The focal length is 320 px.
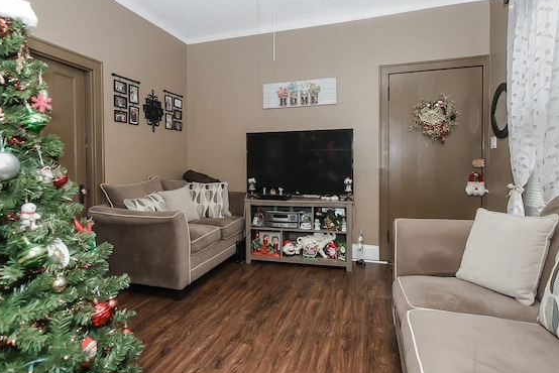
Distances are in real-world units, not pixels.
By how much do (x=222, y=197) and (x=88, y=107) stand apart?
1.61m

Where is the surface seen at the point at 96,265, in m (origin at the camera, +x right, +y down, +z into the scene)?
(-0.70, 0.30, 1.20)

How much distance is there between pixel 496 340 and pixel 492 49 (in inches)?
122

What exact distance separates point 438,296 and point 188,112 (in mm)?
3666

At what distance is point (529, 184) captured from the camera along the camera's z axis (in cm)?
243

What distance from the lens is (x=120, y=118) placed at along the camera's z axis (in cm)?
312

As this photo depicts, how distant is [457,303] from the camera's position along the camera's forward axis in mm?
1516

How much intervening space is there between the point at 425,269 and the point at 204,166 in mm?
3042

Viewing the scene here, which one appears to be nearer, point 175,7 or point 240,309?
point 240,309

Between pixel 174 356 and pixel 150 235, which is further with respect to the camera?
pixel 150 235

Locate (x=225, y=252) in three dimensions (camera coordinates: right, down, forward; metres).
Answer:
(-0.56, 0.67, 3.30)

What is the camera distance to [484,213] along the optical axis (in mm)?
1845

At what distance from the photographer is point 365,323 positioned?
226 centimetres

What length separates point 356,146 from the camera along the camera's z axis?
371 centimetres

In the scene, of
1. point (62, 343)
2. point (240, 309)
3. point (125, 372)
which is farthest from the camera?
point (240, 309)

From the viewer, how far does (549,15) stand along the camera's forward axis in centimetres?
201

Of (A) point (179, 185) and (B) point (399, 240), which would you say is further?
(A) point (179, 185)

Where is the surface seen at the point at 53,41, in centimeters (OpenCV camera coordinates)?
(-176, -113, 241)

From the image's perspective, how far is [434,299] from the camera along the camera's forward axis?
5.07 feet

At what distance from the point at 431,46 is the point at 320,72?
1168 mm

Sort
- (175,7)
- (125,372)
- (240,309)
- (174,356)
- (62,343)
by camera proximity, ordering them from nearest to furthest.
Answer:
(62,343) < (125,372) < (174,356) < (240,309) < (175,7)

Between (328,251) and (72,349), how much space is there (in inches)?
111

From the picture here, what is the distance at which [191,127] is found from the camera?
4.26 m
